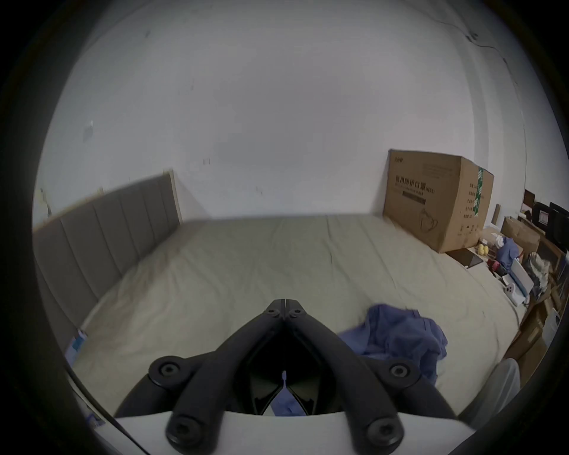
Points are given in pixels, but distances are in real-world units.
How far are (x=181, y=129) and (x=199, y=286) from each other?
3.222 feet

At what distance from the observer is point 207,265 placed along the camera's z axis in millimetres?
594

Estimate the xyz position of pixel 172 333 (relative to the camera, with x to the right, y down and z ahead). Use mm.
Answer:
(-289, 270, 309)

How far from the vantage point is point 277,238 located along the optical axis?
793mm

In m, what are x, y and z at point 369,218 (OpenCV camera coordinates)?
(0.574, -0.063, 1.047)

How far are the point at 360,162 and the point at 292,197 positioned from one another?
528mm

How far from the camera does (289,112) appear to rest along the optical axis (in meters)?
0.86

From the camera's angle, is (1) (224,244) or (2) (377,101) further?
(2) (377,101)

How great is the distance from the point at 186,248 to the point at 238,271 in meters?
0.33

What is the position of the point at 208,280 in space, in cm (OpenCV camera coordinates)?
(-25.9, 17.7, 51.3)

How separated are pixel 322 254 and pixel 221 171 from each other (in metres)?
0.79

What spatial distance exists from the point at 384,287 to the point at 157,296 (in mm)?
741

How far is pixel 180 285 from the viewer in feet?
1.57

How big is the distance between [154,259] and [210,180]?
606 millimetres

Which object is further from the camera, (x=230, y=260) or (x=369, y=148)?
(x=369, y=148)

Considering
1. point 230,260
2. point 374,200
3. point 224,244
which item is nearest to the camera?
point 230,260

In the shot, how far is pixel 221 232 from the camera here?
2.831 ft

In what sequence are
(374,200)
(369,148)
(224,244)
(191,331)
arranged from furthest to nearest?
(374,200) > (369,148) > (224,244) > (191,331)

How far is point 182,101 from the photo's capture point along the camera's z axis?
75.2cm

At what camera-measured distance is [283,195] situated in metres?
1.07

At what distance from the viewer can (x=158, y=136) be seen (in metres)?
0.82

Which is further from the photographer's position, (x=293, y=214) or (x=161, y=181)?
(x=293, y=214)

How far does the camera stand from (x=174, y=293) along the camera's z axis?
0.44m
